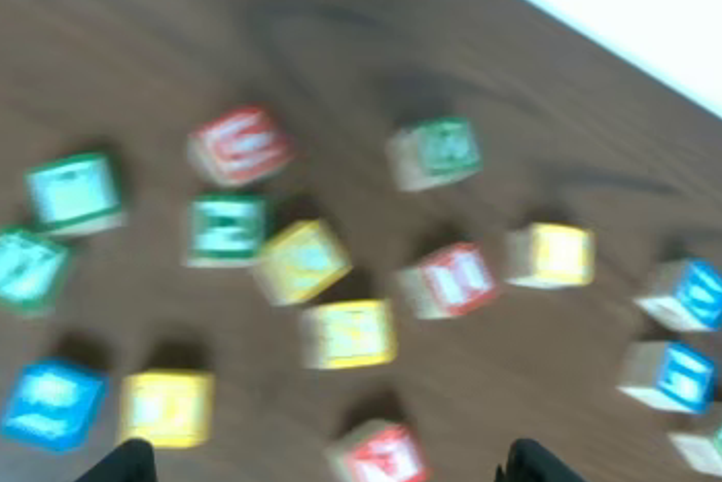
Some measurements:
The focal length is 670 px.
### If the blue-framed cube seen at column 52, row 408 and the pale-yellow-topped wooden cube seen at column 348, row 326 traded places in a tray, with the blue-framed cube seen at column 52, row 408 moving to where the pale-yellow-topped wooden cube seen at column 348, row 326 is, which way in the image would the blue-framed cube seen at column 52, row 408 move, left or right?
right

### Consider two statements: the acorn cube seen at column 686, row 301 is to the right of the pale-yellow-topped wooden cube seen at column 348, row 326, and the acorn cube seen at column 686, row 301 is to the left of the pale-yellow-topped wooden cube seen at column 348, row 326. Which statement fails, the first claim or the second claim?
the second claim

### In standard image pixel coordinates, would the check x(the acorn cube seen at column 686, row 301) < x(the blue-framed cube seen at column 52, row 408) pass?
no

